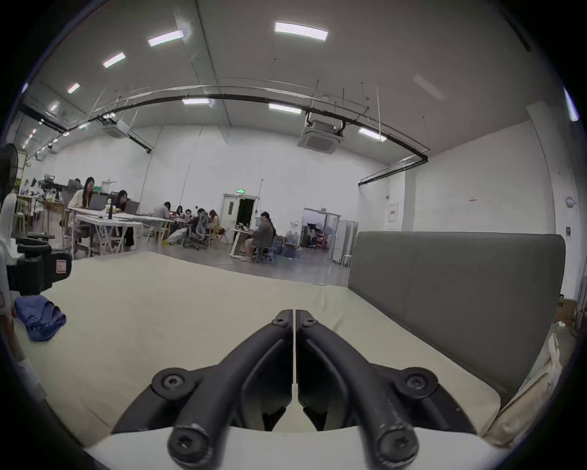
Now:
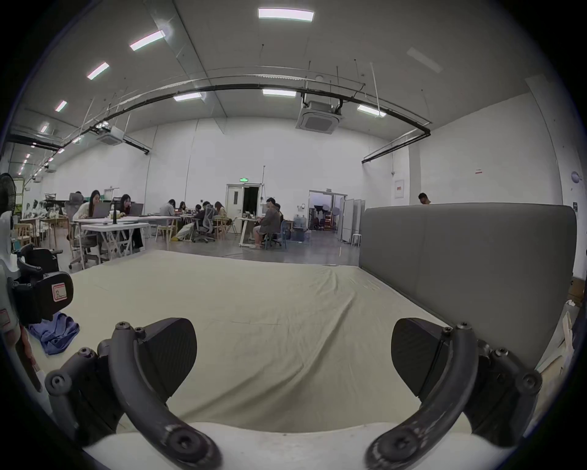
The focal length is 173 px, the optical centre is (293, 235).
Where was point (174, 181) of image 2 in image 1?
[172, 184]
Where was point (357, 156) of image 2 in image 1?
[354, 178]
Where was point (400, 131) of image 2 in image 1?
[398, 156]
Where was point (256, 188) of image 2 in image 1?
[251, 201]
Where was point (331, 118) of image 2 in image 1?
[333, 138]
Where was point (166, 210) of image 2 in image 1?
[161, 212]
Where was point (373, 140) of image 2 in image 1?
[371, 163]
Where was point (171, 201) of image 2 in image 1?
[167, 203]
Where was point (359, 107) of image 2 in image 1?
[360, 130]
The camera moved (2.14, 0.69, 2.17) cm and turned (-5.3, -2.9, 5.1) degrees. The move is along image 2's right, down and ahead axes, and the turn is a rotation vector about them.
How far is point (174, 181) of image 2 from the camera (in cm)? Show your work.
Same point in image 1: (172, 184)
Lens distortion: too large to triangulate
Depth by eye ≈ 644.0 cm
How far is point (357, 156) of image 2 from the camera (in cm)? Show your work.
Same point in image 1: (354, 178)
Lens distortion: too large to triangulate
Depth by eye ≈ 731.4 cm
